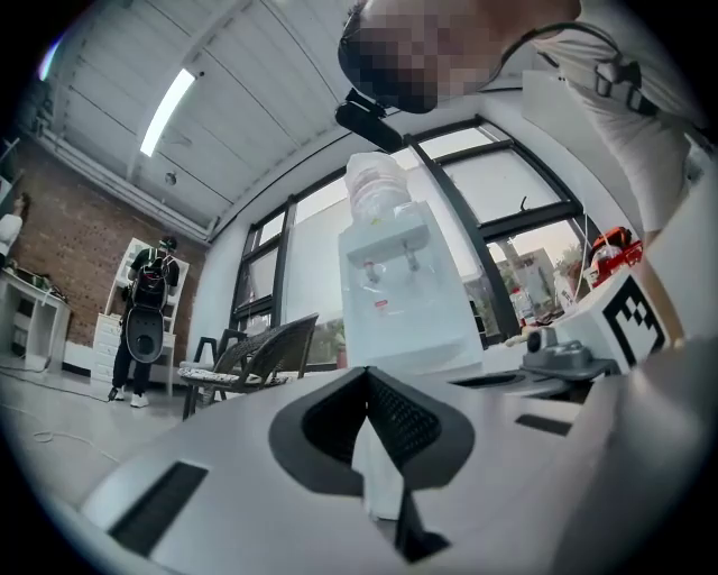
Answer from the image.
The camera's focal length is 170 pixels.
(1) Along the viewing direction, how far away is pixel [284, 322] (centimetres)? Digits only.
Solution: 142.2
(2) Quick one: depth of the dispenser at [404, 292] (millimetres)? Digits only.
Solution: 415
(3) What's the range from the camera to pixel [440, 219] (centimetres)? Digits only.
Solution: 111.8
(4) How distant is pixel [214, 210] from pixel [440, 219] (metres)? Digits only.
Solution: 3.341
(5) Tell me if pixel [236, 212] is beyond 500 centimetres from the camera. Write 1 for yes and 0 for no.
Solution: 0
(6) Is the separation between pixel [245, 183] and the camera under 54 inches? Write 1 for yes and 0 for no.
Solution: 0
